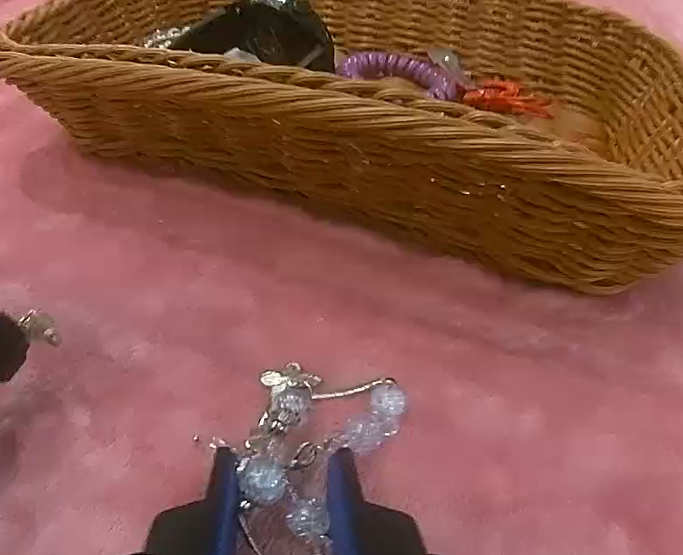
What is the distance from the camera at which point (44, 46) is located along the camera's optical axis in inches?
6.18

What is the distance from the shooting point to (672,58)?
20.8cm

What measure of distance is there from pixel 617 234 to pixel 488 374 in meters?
0.05

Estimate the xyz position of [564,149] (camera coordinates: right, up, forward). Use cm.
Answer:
(5.4, 3.2, 12.2)

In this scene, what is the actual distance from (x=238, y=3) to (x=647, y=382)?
20.2cm

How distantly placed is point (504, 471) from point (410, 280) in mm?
68

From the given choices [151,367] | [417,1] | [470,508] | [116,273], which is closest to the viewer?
[470,508]

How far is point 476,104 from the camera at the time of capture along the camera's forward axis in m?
0.20

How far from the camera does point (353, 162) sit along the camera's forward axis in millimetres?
160

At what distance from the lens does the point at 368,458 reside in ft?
0.41

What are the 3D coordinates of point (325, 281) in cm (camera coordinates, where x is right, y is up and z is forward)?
(-0.5, -0.1, 16.7)

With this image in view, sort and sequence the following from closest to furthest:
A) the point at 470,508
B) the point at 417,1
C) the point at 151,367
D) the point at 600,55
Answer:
the point at 470,508 < the point at 151,367 < the point at 600,55 < the point at 417,1

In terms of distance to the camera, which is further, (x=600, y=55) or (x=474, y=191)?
(x=600, y=55)

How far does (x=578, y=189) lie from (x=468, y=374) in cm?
5.8

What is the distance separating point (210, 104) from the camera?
14.2cm

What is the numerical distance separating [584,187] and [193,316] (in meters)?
0.11

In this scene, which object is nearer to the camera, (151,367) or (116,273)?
(151,367)

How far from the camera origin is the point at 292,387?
135mm

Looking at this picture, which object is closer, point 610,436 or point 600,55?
point 610,436

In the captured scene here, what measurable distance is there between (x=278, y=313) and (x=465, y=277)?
62 millimetres

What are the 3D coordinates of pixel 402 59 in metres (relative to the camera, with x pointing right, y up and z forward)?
(0.030, 0.101, 0.235)

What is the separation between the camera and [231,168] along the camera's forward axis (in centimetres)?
19.1

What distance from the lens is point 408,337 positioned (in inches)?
6.04
